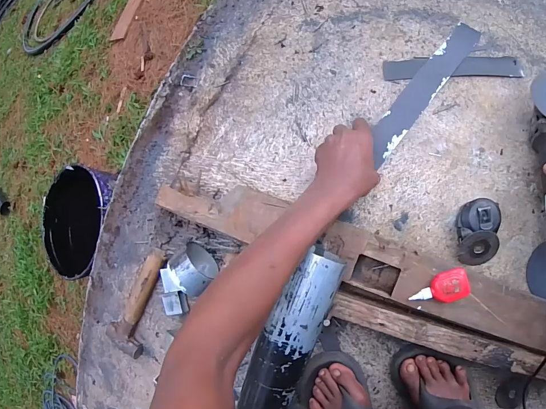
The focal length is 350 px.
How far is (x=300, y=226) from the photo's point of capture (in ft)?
1.128

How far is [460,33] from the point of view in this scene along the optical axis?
17.78 inches

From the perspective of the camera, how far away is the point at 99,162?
1069mm

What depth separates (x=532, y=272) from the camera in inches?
15.92

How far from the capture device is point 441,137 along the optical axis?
46.1 centimetres

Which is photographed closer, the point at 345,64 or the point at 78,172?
the point at 345,64

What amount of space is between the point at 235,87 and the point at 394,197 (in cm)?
31.0

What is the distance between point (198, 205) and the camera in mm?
498

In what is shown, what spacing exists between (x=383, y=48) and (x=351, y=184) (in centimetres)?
26.6

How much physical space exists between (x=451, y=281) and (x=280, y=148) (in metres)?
0.311

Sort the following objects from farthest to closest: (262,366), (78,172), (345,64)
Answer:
(78,172) > (345,64) > (262,366)

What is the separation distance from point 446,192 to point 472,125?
114mm

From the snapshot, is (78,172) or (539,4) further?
(78,172)

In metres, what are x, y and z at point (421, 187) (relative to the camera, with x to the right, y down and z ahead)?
(0.210, -0.027, 0.467)

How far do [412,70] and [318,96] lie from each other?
0.491ft

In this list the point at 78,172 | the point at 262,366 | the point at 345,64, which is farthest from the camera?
the point at 78,172

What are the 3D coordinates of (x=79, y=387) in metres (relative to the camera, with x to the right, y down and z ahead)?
(-0.462, 0.363, 0.610)

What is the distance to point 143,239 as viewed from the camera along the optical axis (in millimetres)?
584

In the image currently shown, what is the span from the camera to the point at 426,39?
0.471m

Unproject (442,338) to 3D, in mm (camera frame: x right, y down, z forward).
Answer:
(218, 177, 394)

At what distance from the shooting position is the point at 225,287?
0.302 metres

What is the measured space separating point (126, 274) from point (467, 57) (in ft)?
2.205
